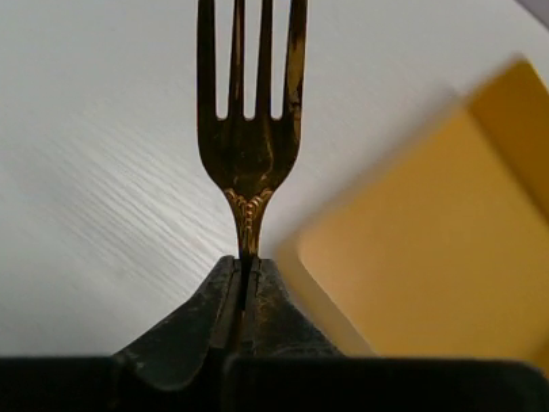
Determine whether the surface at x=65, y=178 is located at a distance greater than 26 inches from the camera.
No
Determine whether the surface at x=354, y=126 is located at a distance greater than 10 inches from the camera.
Yes
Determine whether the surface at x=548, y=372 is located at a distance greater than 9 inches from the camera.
Yes
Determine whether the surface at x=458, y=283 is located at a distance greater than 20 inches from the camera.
No
